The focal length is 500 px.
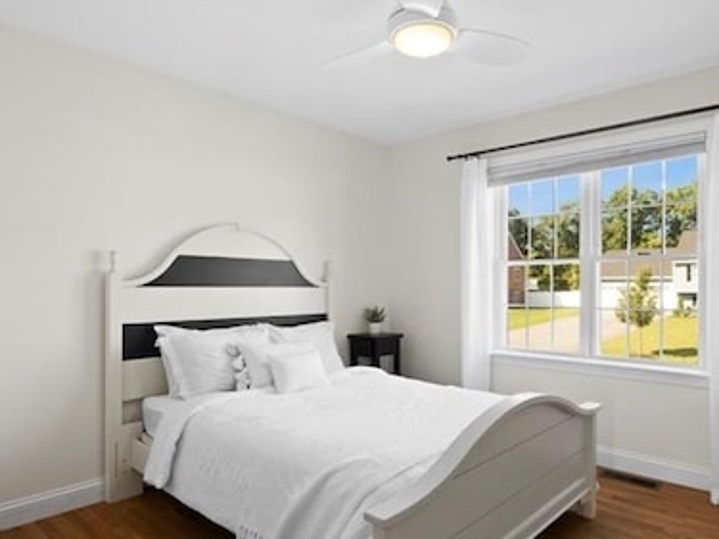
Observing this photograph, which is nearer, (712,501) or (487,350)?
(712,501)

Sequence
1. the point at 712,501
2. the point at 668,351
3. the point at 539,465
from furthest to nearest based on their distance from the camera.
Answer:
1. the point at 668,351
2. the point at 712,501
3. the point at 539,465

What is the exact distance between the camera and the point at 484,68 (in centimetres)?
314

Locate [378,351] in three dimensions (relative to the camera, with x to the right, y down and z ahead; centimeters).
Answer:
(18, 71, 424)

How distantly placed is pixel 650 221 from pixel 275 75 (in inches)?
106

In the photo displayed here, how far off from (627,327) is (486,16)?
7.45 feet

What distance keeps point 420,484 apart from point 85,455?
225 cm

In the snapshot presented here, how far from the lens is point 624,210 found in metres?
3.43

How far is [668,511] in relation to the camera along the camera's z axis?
2.65 m

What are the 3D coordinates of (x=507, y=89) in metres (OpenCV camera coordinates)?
(1.03, -1.23, 3.44)

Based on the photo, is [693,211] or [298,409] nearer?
[298,409]

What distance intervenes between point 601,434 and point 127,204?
3465mm

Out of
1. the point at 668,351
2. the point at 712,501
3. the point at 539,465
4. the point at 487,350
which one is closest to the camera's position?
the point at 539,465

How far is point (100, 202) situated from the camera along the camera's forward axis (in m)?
3.07

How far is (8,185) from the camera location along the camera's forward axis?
275cm

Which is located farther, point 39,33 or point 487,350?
point 487,350

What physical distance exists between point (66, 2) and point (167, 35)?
460mm

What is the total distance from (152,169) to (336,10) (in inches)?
60.9

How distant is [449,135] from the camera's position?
4.36 metres

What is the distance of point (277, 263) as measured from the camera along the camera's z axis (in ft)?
12.7

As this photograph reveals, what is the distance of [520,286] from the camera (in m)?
3.99

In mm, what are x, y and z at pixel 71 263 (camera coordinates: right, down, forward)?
(-1590, -23, 2954)

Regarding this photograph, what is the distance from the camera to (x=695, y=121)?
301 cm
